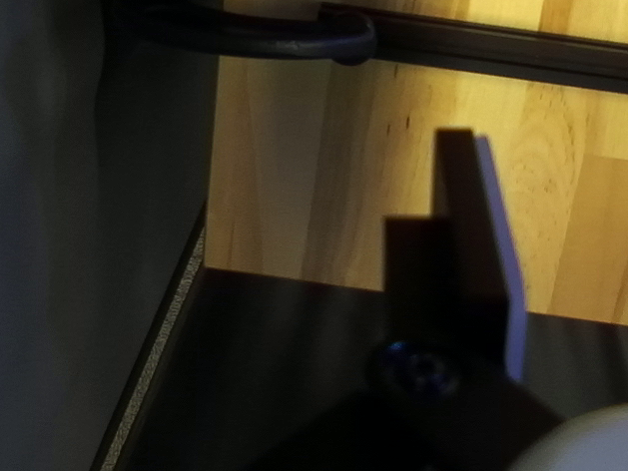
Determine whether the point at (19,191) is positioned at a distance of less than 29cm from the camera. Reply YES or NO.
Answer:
NO
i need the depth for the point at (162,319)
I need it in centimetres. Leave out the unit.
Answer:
91.6
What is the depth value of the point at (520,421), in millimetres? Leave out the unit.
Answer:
95
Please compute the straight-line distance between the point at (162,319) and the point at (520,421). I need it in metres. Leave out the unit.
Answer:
0.836
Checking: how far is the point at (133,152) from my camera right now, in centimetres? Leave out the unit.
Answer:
72.0
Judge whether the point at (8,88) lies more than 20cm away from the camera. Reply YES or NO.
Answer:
YES
